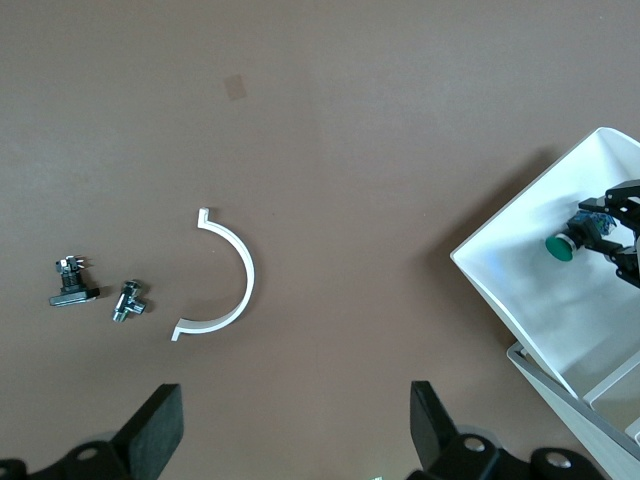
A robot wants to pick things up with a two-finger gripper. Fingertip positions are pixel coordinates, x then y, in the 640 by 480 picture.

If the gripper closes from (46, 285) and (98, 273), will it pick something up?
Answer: Yes

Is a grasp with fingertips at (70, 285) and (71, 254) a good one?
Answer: No

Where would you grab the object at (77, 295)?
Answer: [[56, 283], [94, 278]]

